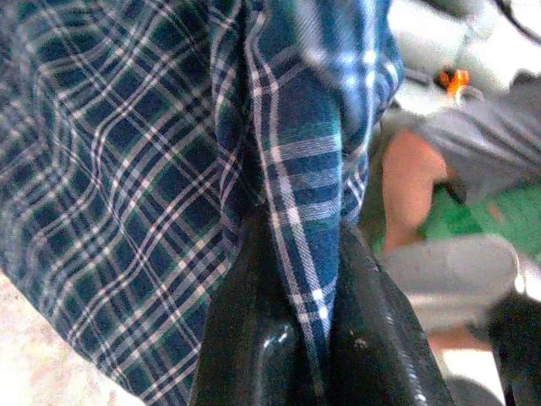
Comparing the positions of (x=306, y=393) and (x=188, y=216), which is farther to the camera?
(x=188, y=216)

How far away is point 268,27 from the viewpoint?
6.9cm

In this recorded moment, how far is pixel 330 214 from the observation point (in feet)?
0.20

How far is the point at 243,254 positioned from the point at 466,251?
33.9cm

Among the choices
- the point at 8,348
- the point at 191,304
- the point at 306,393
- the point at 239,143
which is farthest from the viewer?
the point at 8,348

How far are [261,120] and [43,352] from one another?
831 millimetres

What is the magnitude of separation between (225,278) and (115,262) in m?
0.10

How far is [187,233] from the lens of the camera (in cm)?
11.8

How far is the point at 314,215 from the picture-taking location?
6.0cm

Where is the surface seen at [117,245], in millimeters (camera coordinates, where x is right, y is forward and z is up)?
(-66, 144, -18)

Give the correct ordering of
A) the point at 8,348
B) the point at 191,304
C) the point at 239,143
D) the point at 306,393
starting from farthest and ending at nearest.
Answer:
the point at 8,348
the point at 191,304
the point at 239,143
the point at 306,393

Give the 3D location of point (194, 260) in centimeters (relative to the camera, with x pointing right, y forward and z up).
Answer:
(-2.7, 11.6, -1.9)

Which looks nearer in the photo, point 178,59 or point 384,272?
point 384,272

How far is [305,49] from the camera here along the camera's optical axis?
64 millimetres

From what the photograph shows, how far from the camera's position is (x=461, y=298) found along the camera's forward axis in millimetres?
332

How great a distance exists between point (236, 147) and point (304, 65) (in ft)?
0.12

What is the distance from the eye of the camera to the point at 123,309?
0.464 feet

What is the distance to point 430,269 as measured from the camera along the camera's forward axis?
35.4 cm

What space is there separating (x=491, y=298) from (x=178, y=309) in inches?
12.42

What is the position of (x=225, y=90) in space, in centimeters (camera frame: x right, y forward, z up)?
(-1.3, 9.3, 3.0)

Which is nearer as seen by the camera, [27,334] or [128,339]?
[128,339]

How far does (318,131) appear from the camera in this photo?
62 mm

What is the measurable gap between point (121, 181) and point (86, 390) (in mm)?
727
